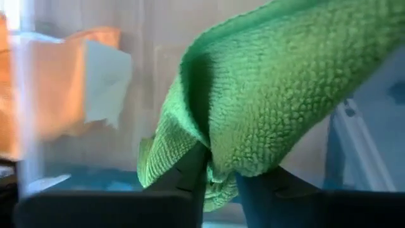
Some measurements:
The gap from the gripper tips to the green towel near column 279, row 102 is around 5.1 cm.
